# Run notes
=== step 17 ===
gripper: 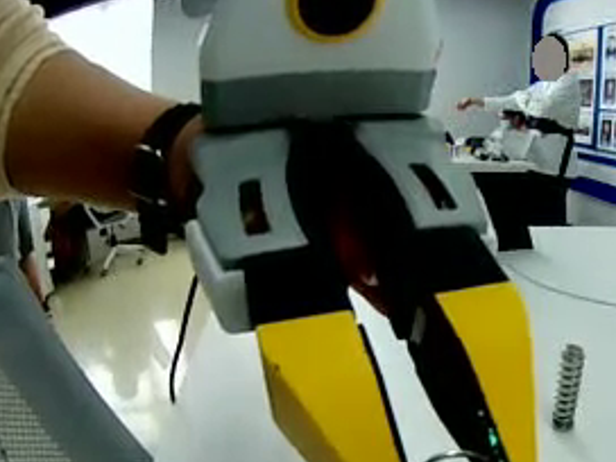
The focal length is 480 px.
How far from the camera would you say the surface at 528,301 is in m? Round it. 0.46 m
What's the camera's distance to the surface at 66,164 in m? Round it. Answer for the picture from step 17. 0.25 m
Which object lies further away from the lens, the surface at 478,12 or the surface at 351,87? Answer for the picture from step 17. the surface at 478,12
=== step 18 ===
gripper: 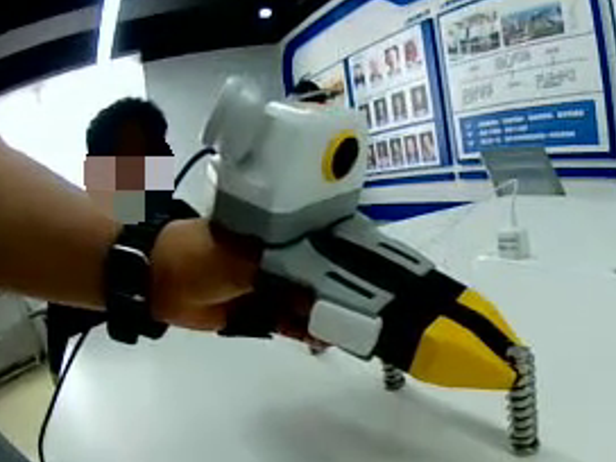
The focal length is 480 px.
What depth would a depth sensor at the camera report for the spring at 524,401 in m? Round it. 0.20 m
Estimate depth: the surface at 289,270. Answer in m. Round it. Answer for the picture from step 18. 0.22 m
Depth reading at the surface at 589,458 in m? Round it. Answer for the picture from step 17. 0.22 m
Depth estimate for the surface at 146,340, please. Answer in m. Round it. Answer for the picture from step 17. 2.44 m
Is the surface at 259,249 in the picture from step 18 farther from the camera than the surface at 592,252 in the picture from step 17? no
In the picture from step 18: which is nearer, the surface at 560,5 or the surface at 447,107 the surface at 560,5
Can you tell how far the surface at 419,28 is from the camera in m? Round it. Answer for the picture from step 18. 3.07 m
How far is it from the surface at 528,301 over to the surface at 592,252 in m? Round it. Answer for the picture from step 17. 0.26 m
